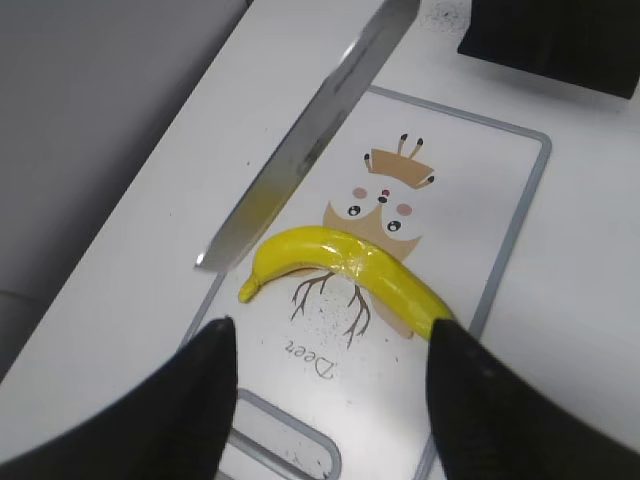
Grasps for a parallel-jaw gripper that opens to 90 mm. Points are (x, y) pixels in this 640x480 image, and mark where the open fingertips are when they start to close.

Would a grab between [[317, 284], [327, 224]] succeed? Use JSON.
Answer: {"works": true}

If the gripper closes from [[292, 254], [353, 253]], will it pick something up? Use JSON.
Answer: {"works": false, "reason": "too_narrow"}

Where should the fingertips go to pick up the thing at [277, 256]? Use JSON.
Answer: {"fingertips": [[340, 296], [355, 227]]}

